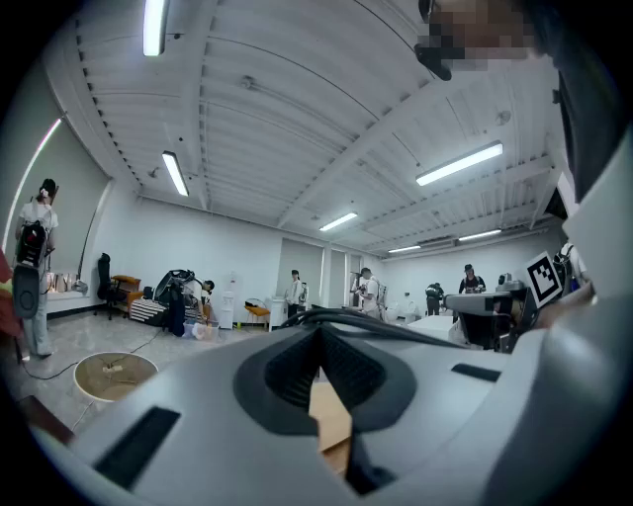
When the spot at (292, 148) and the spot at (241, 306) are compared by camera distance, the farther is the spot at (241, 306).
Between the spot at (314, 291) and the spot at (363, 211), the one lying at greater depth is the spot at (314, 291).
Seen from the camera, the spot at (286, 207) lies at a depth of 10 feet.
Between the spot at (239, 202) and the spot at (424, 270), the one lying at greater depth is the spot at (424, 270).
